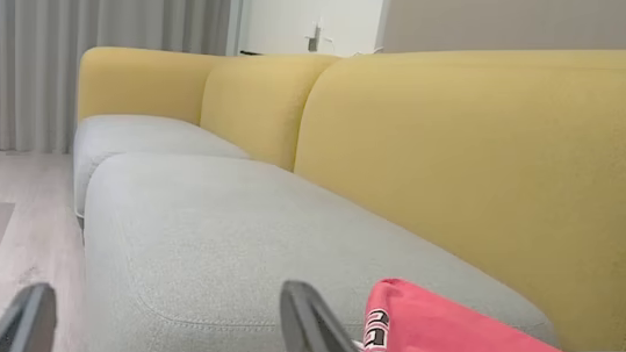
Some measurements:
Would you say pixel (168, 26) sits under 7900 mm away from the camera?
Yes.

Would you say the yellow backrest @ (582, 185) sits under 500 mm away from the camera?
No.

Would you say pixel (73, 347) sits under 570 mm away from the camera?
No.

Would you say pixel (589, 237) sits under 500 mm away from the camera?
No.

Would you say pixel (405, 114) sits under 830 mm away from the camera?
No.

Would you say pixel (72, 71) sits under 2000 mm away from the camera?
No.

